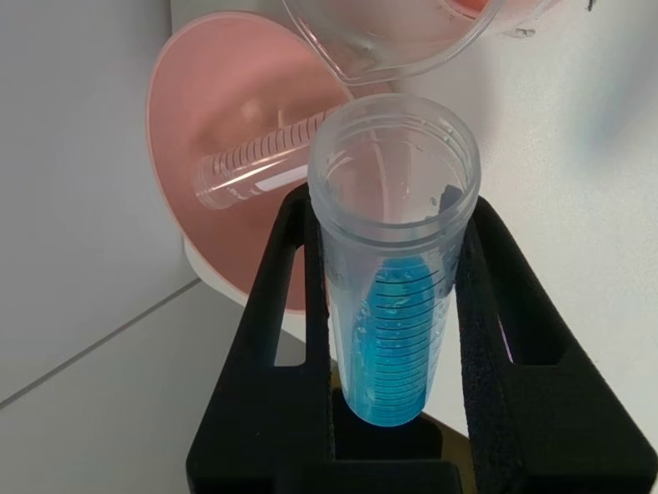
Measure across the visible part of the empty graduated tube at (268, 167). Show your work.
Real size ~ 2.9 cm
Endpoints: (257, 138), (277, 188)
Size in pixels = sqrt((277 - 257)**2 + (188 - 138)**2) = 54 px
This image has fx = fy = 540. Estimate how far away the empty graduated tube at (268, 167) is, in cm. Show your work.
Distance = focal length * real size / size in pixels = 540 * 2.9 / 54 = 29.0 cm
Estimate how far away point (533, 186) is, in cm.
26.4
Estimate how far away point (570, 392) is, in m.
0.07
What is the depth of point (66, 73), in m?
0.31
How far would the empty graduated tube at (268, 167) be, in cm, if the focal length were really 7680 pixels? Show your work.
Distance = focal length * real size / size in pixels = 7680 * 2.9 / 54 = 412.4 cm
